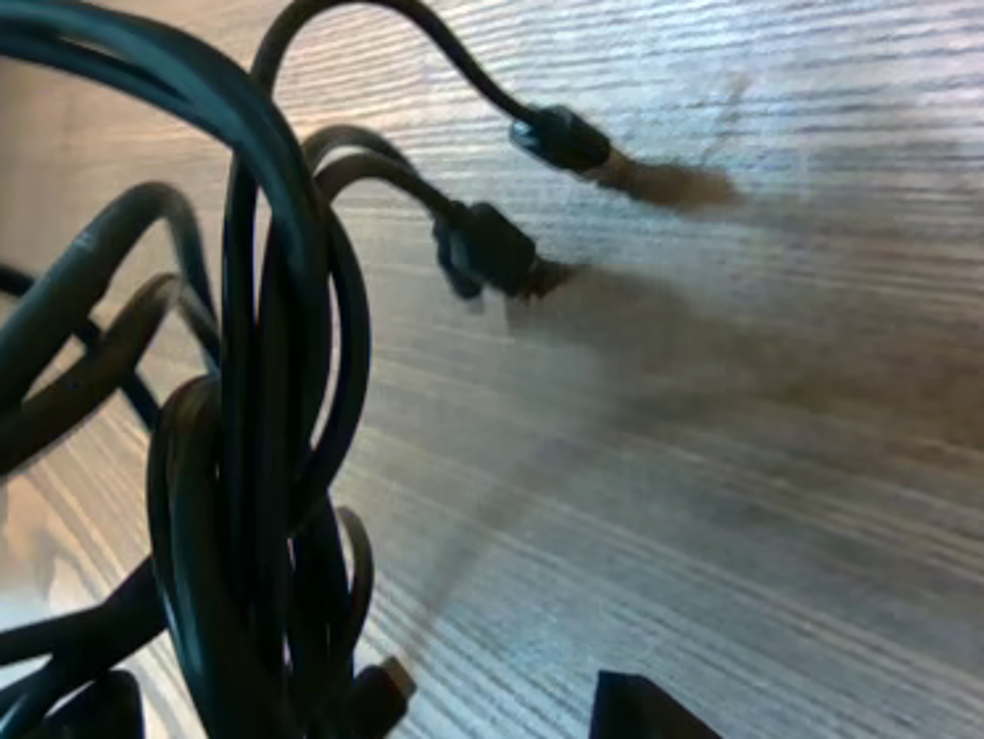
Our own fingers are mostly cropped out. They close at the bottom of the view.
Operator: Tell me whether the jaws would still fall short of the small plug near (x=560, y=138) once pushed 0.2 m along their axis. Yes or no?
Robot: no
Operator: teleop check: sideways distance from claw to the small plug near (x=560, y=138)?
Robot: Maybe 0.040 m right.
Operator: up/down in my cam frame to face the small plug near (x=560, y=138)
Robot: Up, in the image.
